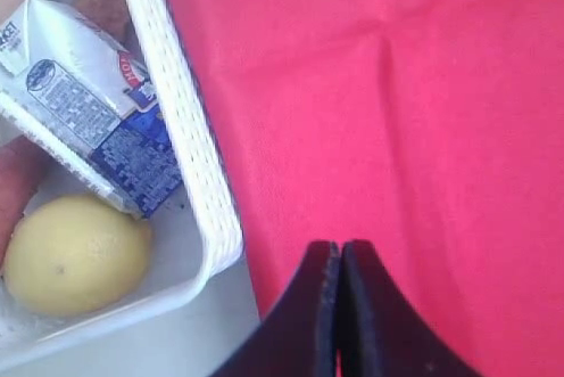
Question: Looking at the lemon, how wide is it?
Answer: about 6.0 cm

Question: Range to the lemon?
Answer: about 24.7 cm

